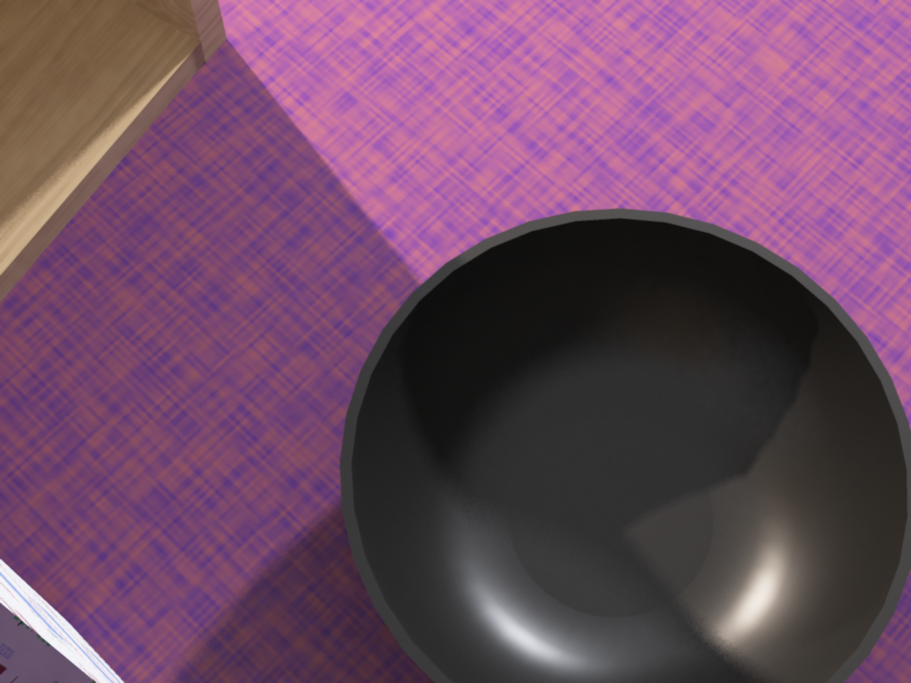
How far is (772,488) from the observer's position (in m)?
0.42

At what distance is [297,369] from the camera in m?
0.45

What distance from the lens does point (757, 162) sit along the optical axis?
18.61 inches

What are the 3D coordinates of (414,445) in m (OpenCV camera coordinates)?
(-0.011, 0.028, 0.417)

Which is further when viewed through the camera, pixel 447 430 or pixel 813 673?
pixel 447 430

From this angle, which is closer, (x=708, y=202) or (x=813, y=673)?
(x=813, y=673)

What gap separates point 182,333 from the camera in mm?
449

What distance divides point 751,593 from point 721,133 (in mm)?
148

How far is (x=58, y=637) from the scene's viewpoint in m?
0.27

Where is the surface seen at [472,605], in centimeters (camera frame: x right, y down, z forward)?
(0.5, 7.1, 40.9)

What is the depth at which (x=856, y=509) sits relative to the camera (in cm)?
40.3

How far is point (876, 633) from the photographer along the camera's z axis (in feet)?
1.21

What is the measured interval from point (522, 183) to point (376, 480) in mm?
117

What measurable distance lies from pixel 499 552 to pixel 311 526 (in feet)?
0.18

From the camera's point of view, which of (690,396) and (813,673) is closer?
(813,673)

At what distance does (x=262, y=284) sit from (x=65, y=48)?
0.325 feet

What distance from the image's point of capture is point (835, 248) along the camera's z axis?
0.46 m

